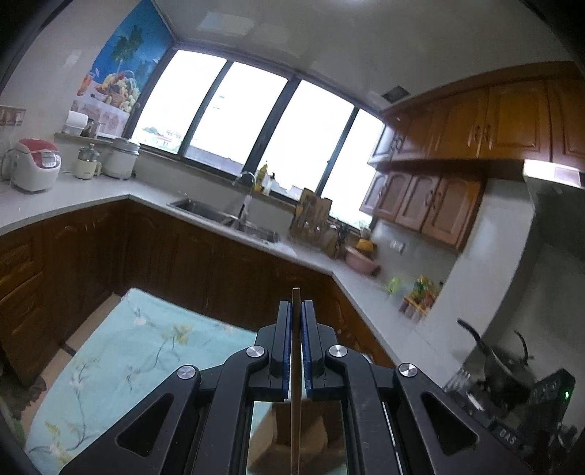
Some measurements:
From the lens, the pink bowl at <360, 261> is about 175 cm away.
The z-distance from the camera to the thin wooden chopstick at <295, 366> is 10 cm.
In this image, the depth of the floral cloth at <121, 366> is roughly 28 cm.
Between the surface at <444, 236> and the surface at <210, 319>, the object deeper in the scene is the surface at <444, 236>.
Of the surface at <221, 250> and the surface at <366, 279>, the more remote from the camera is the surface at <366, 279>.
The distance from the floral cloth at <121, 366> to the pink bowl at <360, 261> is 169 cm.
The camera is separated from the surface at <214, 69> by 149 cm.
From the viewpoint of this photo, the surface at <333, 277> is 138 cm away.
